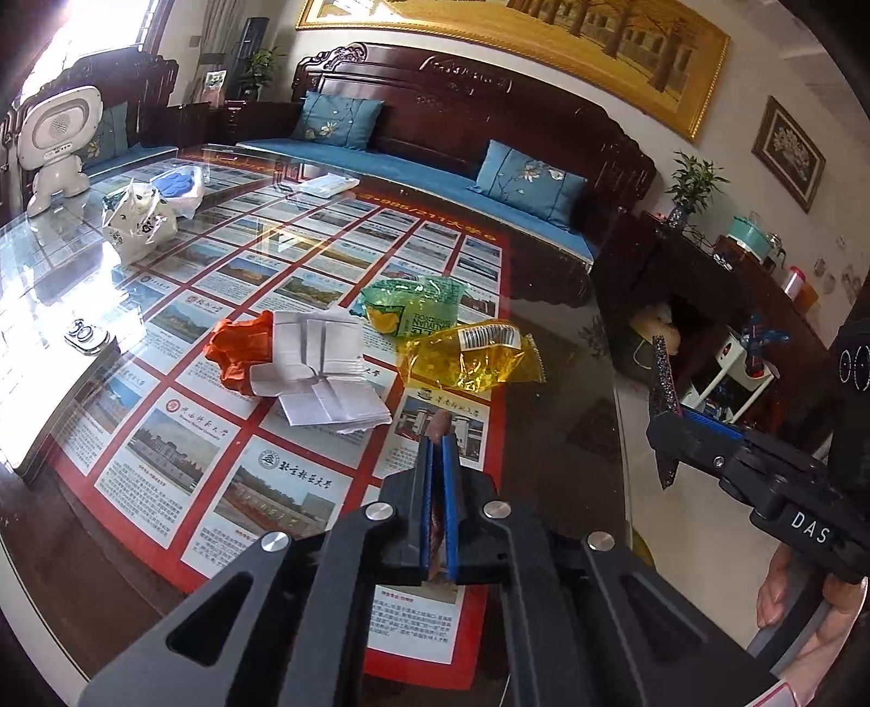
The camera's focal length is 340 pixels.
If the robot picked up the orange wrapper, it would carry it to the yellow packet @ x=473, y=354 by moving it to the right in the frame.
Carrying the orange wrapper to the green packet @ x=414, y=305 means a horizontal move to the right in the frame.
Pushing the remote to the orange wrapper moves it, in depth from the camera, closer
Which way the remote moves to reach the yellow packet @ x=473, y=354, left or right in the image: right.
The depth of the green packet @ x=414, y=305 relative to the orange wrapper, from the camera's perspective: farther.
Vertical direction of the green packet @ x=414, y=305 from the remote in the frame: down
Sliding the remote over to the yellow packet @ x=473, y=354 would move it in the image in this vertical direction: down.
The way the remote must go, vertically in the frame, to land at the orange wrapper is down.
